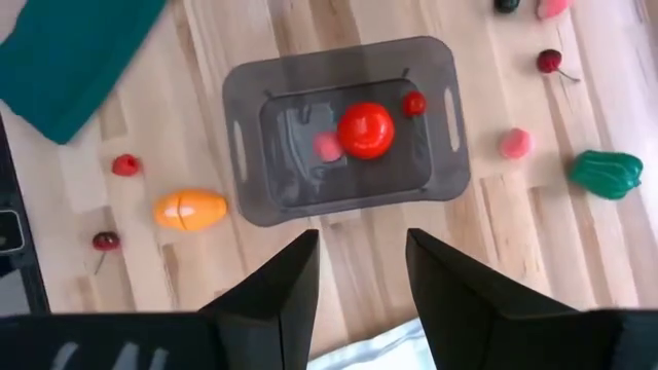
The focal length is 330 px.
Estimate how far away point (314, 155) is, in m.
0.360
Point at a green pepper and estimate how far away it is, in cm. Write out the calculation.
Location: (608, 172)
Edges: (603, 197), (607, 151)
Size in pixels = √((607 - 603)² + (197 - 151)²) = 46 px
Actual size ≈ 4.5 cm
Distance from the camera = focal length × actual size / size in pixels = 330 × 4.5 / 46 = 32.3 cm
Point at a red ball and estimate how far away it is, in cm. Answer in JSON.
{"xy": [366, 130], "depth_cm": 31.4}
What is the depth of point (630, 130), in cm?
35.2
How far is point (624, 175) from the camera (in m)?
0.313
